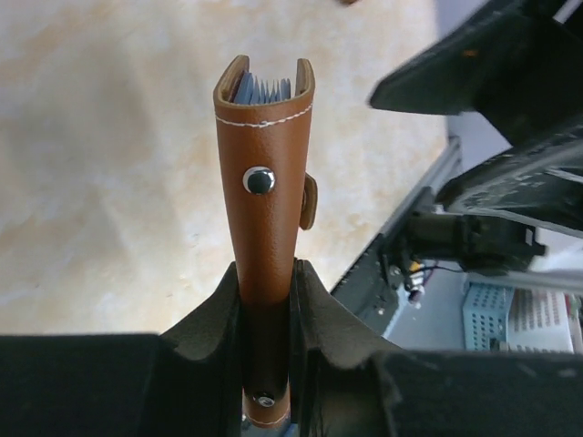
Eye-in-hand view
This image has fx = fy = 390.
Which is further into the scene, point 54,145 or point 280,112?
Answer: Looking at point 54,145 and point 280,112, the one further back is point 54,145.
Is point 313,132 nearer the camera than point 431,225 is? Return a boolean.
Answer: true
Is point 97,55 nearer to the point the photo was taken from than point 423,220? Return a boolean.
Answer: true
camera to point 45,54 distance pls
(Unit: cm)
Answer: Point 45,54 lies at roughly 16.8 cm from the camera.
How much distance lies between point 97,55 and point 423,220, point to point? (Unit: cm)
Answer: The estimated distance from point 423,220 to point 97,55 is 43.8 cm.
